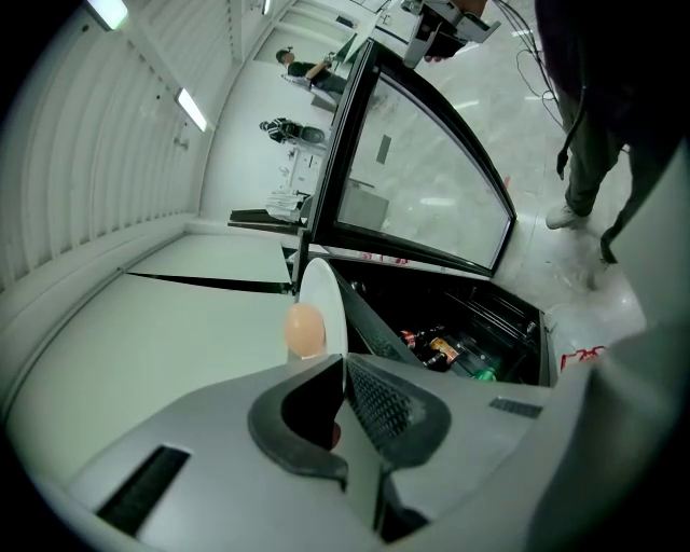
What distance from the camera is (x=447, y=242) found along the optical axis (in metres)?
0.469

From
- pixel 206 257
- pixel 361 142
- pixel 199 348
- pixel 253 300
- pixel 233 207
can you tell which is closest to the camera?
pixel 361 142

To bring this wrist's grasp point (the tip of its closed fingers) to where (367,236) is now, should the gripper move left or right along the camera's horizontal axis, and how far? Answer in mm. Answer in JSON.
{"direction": "right", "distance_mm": 36}

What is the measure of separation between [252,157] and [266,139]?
0.544 meters

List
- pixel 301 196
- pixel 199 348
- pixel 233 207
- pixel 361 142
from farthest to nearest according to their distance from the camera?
pixel 233 207 → pixel 301 196 → pixel 199 348 → pixel 361 142

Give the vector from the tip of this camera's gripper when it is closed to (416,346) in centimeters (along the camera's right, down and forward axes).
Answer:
(20.7, 15.7, 32.7)

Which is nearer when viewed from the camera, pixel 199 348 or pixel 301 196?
pixel 199 348

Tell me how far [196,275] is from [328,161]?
1774 millimetres

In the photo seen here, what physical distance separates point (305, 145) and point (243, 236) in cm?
242.3

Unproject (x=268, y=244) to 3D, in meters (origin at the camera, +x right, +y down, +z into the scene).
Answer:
(-1.357, -0.572, 2.772)

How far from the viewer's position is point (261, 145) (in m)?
2.868

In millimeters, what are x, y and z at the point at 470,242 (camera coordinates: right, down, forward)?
(502, -134, 546)

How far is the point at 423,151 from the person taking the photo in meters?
0.298

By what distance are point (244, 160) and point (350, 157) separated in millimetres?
4185

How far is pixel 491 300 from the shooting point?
0.693m

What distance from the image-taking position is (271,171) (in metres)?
3.190

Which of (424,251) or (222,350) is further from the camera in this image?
(222,350)

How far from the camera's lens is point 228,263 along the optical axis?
1.665 meters

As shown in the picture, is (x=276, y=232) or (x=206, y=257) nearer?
(x=206, y=257)

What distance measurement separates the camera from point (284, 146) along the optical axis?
120.82 inches

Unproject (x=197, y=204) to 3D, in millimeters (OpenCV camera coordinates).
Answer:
(-3231, -1584, 2715)

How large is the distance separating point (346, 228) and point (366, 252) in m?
0.080

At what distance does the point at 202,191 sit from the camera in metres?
2.695

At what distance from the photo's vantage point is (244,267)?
1.700 meters

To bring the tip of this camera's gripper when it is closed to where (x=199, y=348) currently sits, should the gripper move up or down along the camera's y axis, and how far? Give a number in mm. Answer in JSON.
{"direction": "down", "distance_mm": 357}

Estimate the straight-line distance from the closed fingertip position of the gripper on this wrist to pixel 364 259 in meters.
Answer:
0.245

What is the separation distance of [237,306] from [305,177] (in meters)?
3.425
